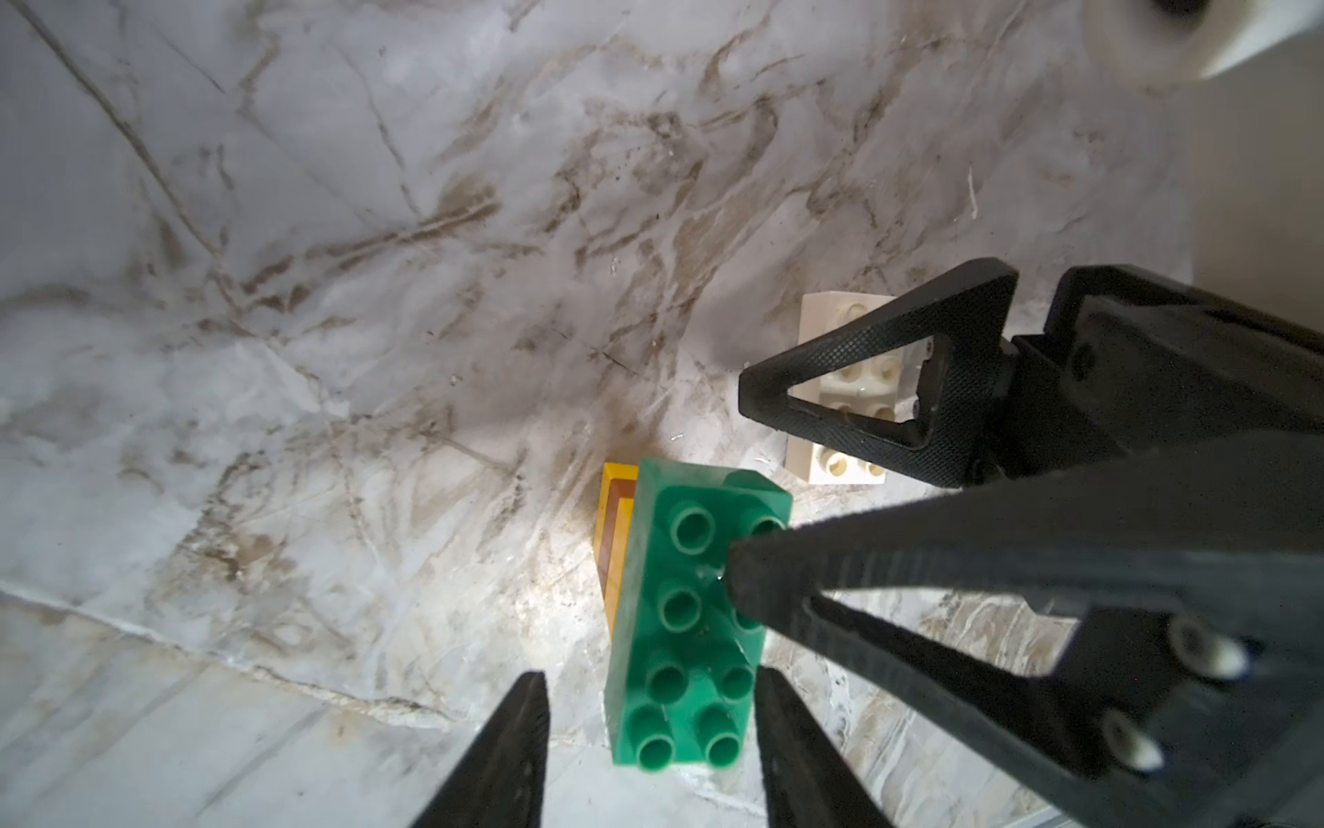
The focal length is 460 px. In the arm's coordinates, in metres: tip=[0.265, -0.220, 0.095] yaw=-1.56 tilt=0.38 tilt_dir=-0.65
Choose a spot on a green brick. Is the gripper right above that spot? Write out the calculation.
Green brick: at (687, 651)
Going straight down, the gripper lands at: (648, 675)
Gap right in the image ≈ 0.008 m
Gap up in the image ≈ 0.004 m
Image right, in the arm's axes = (cos(yaw), sin(yaw)) = (cos(-1.56), sin(-1.56)) = (0.011, -1.000)
Image up, in the arm's axes = (-sin(yaw), cos(yaw)) = (1.000, 0.011)
Move = gap right · image right + gap up · image up = 0.008 · (0.011, -1.000) + 0.004 · (1.000, 0.011) = (0.004, -0.008) m
Target = tip + move = (0.265, -0.220) + (0.004, -0.008) = (0.269, -0.228) m
Distance to move = √(0.004² + (-0.008)²) = 0.009 m
Lined up (within 0.02 m)? 0.009 < 0.02, so yes
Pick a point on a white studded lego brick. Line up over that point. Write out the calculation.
White studded lego brick: at (857, 389)
Going straight down, the gripper lands at: (648, 675)
Gap right in the image ≈ 0.095 m
Gap up in the image ≈ 0.051 m
Image right, in the arm's axes = (cos(yaw), sin(yaw)) = (cos(-1.56), sin(-1.56)) = (0.011, -1.000)
Image up, in the arm's axes = (-sin(yaw), cos(yaw)) = (1.000, 0.011)
Move = gap right · image right + gap up · image up = 0.095 · (0.011, -1.000) + 0.051 · (1.000, 0.011) = (0.052, -0.094) m
Target = tip + move = (0.265, -0.220) + (0.052, -0.094) = (0.317, -0.314) m
Distance to move = √(0.052² + (-0.094)²) = 0.107 m
Lined up before the move (within 0.02 m)? 0.107 ≥ 0.02, so no
